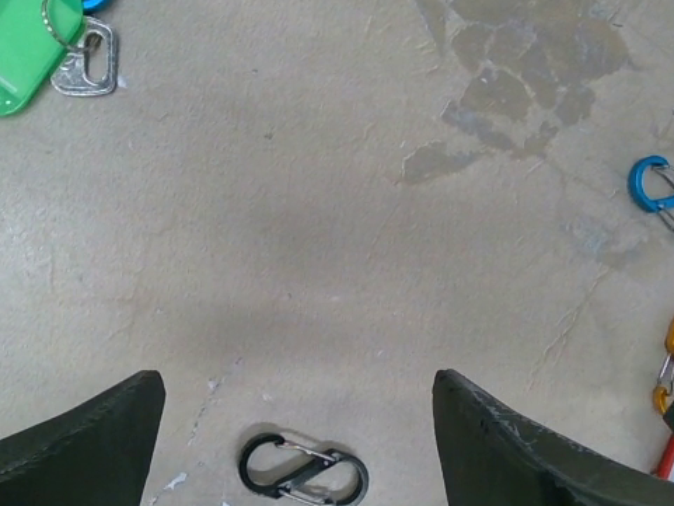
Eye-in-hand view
[request] If the black clip and the green-tagged key at <18, 44> traded places in a tray, with the green-tagged key at <18, 44> moving to where the black clip is, which way in the image would the green-tagged key at <18, 44> move, left or right?
[reply] Right
[request] Moving the green-tagged key at <18, 44> only sideways to close the gap with the black clip, does it go right or left?
[reply] Right
[request] If the picture loses rows of pixels from its bottom, does the green-tagged key at <18, 44> outlast the black clip?
[reply] Yes
